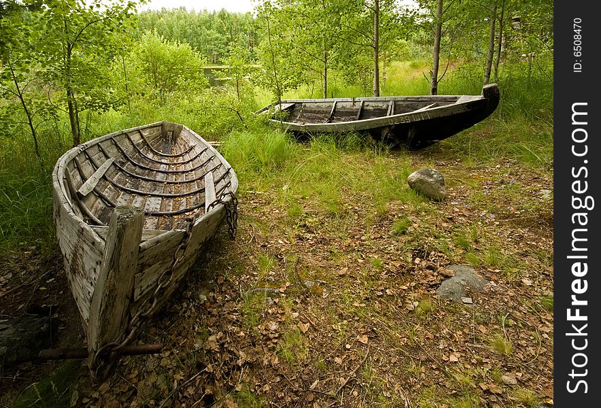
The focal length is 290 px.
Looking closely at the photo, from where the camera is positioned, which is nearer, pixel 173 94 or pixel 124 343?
pixel 124 343

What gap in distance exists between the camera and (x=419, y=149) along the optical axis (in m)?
5.78

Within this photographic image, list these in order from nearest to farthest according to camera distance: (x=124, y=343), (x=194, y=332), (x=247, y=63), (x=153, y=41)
(x=124, y=343) → (x=194, y=332) → (x=247, y=63) → (x=153, y=41)

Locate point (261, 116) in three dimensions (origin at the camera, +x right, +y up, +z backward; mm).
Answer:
(-923, 2062, -6953)

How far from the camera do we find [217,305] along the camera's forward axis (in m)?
2.59

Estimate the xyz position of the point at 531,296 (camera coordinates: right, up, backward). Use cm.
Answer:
(187, -75, -238)

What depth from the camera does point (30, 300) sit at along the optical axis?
2.68 m

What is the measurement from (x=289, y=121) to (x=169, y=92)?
15.8ft

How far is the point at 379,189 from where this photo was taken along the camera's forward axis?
4.23m

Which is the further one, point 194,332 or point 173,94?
point 173,94

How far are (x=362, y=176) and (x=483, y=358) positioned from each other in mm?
3096

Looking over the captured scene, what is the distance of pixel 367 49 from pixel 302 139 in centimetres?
301

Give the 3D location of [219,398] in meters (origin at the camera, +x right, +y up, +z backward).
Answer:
(-0.53, -1.27, -1.92)

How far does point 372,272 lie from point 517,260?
1322mm

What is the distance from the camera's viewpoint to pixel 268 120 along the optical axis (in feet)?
23.1

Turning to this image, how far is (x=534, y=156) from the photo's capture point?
4.53m

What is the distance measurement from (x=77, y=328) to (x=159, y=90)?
926 cm

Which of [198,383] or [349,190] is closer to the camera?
[198,383]

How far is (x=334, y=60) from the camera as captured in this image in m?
8.21

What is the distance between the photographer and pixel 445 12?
20.8 feet

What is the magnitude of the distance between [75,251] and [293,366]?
5.48ft

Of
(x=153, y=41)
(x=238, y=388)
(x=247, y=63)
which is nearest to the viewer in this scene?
(x=238, y=388)

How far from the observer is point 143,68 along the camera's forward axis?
9.12 metres
